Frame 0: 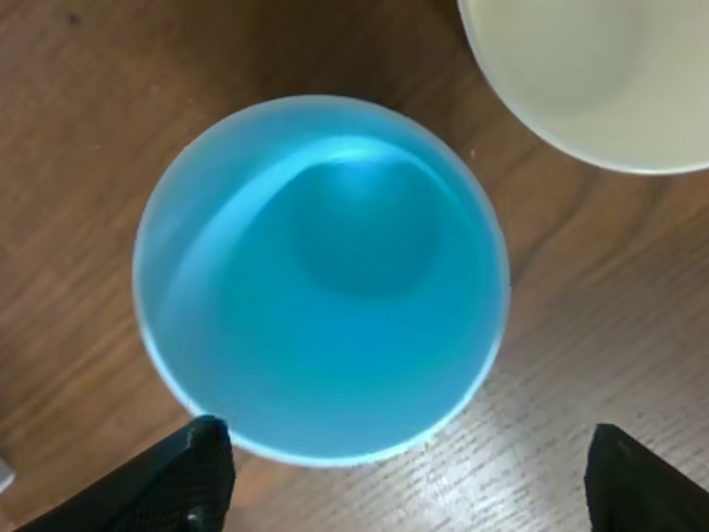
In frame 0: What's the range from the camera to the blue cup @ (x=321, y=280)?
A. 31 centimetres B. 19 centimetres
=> B
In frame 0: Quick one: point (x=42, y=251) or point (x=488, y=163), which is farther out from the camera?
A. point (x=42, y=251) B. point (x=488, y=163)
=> A
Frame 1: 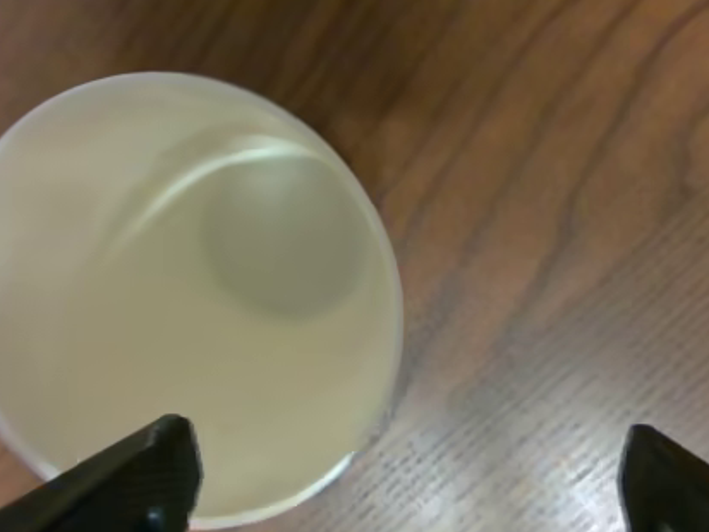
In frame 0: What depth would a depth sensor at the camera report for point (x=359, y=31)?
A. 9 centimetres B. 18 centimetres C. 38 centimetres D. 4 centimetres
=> B
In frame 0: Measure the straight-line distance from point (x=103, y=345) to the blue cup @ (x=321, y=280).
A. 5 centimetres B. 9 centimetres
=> B
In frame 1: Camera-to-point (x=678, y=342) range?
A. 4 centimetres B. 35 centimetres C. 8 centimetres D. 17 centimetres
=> D
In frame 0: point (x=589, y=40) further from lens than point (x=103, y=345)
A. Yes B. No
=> B
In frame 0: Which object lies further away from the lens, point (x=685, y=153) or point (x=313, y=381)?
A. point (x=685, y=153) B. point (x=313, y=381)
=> B
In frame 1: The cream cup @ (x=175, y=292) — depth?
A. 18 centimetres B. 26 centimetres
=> A
